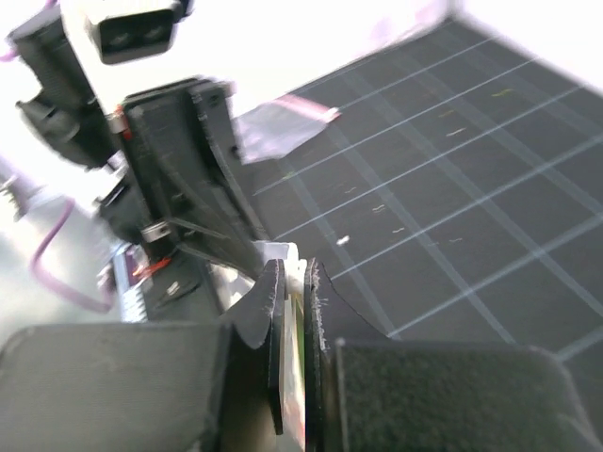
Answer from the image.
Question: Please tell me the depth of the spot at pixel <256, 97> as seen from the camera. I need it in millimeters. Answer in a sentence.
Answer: The spot at pixel <256, 97> appears at a camera distance of 781 mm.

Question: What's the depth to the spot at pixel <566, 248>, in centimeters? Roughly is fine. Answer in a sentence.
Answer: The estimated depth of the spot at pixel <566, 248> from the camera is 46 cm.

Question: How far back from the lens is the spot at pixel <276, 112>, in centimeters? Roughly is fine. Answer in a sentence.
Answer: From the viewpoint of this photo, the spot at pixel <276, 112> is 73 cm away.

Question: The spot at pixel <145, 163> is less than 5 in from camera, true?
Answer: No

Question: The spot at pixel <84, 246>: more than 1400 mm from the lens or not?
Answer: No

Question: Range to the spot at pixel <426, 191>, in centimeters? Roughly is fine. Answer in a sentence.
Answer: From the lens, the spot at pixel <426, 191> is about 55 cm away.

